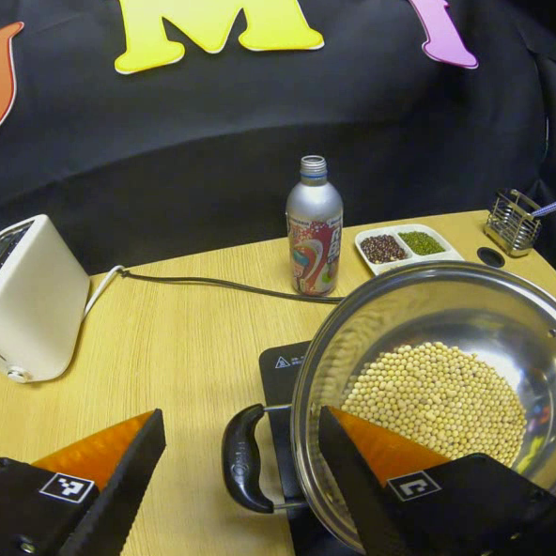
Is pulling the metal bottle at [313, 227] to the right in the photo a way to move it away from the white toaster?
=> yes
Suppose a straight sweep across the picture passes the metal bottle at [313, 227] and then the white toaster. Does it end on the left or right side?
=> left
